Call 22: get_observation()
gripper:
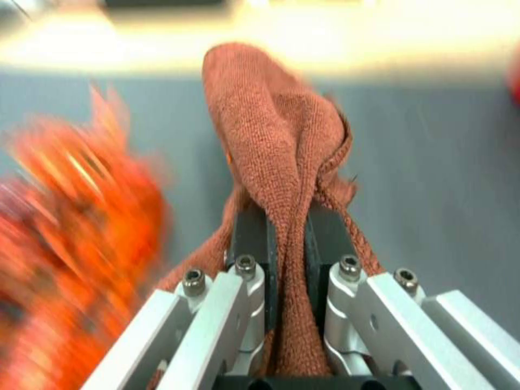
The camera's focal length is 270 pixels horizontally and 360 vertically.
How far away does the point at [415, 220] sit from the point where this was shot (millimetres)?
187 mm
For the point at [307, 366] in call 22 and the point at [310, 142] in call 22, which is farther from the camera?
The point at [310, 142] in call 22
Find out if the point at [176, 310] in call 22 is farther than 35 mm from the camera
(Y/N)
Y
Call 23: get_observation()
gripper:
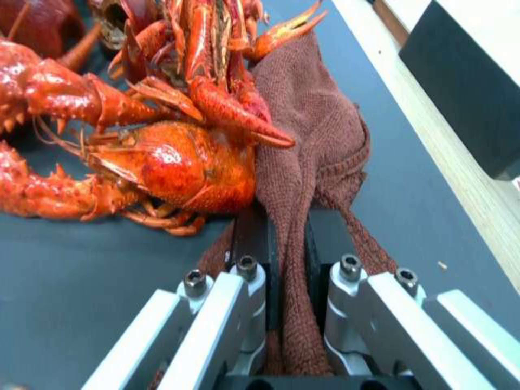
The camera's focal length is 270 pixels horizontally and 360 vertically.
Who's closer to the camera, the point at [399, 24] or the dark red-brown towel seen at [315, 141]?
The dark red-brown towel seen at [315, 141]
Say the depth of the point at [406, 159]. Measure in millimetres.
262 mm
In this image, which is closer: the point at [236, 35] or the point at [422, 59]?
The point at [236, 35]
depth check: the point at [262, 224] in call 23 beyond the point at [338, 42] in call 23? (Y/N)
N
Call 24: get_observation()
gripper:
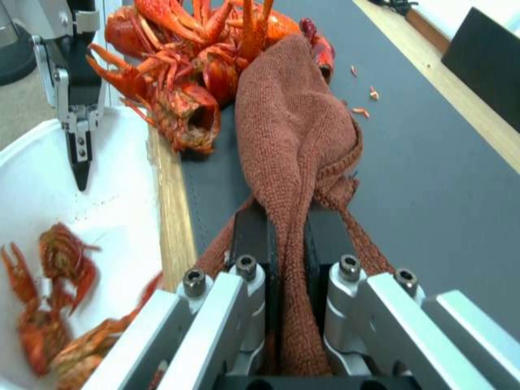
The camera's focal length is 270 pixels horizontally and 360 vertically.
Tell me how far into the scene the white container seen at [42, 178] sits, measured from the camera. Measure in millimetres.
301 mm
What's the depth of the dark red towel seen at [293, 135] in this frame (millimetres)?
132 mm
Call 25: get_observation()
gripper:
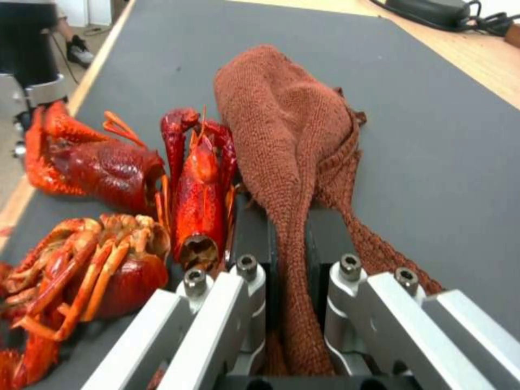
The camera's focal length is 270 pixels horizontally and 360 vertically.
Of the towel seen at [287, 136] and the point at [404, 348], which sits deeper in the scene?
The towel seen at [287, 136]
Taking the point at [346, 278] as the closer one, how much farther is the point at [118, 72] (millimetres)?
156 mm
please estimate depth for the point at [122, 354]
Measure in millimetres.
62 mm
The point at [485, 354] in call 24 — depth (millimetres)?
61 mm
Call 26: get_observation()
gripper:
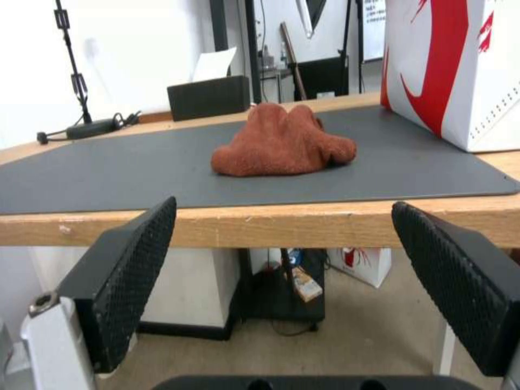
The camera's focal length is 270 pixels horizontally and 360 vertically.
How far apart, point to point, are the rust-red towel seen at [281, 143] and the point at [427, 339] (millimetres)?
1052 mm
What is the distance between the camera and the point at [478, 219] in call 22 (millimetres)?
186 mm
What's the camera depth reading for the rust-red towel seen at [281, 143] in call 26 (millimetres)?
289 mm
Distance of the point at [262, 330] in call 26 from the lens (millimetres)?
1162 mm
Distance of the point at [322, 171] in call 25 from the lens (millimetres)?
135 mm
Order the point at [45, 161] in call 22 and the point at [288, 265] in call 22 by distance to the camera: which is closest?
The point at [288, 265] in call 22
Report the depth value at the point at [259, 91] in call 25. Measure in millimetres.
142 mm
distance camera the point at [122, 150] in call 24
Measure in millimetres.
353 mm
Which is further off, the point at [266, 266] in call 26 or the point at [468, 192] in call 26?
The point at [266, 266] in call 26
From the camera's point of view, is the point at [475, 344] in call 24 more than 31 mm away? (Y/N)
Y
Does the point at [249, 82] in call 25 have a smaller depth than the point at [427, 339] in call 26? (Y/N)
Y
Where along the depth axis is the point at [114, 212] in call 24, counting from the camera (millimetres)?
355 mm
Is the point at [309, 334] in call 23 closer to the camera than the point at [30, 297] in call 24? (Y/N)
Y
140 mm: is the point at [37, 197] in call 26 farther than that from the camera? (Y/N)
Y
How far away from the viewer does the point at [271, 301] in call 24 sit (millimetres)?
94 mm
